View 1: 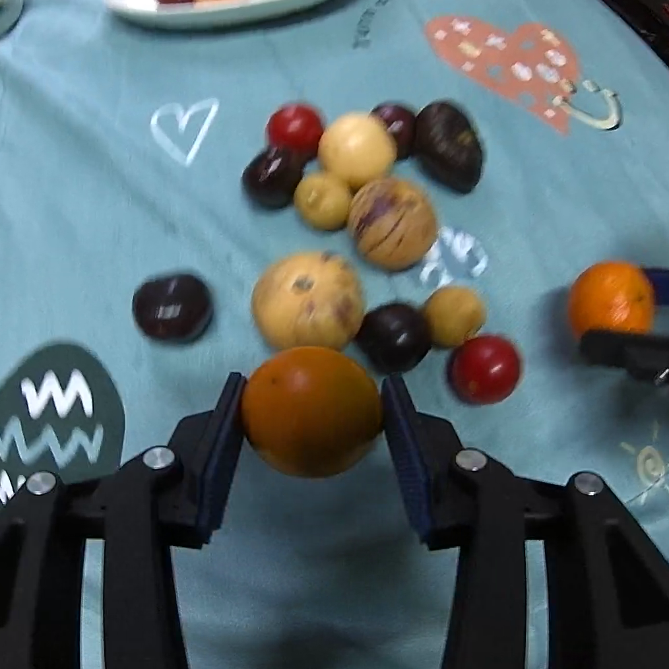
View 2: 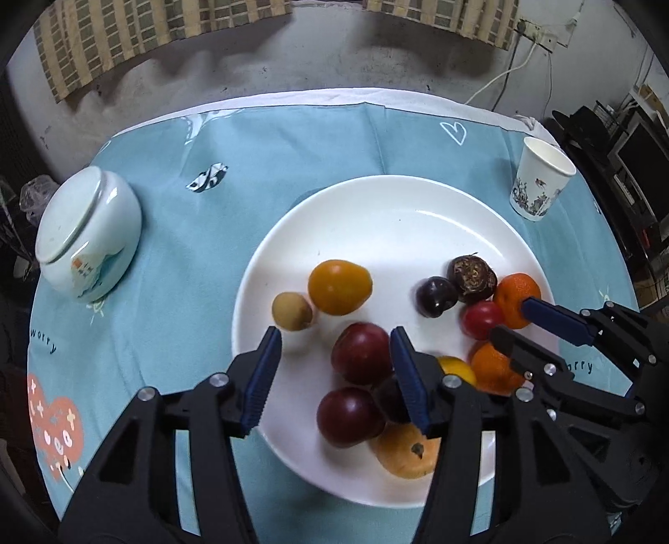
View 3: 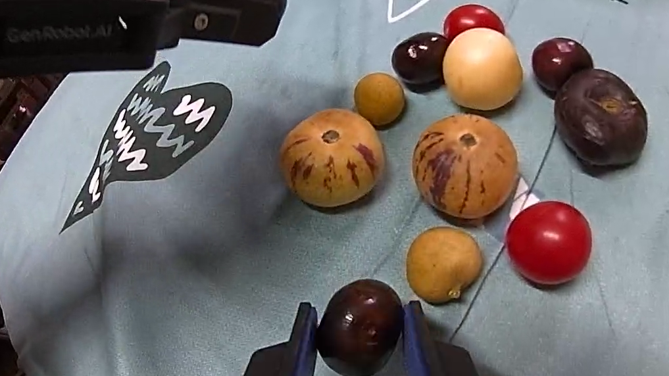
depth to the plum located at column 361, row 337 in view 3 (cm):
11.4
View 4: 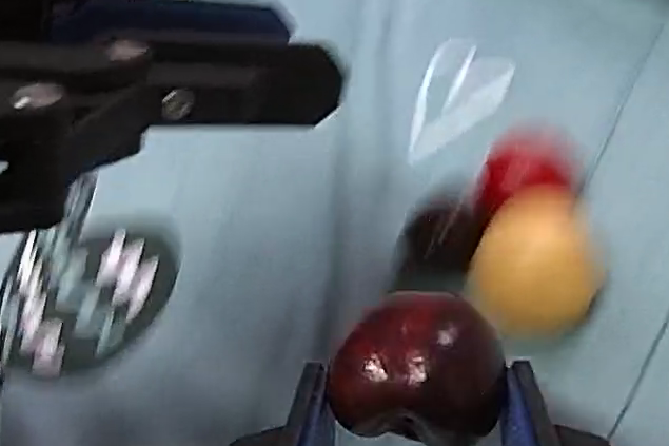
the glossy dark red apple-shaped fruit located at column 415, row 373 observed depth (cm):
10.6
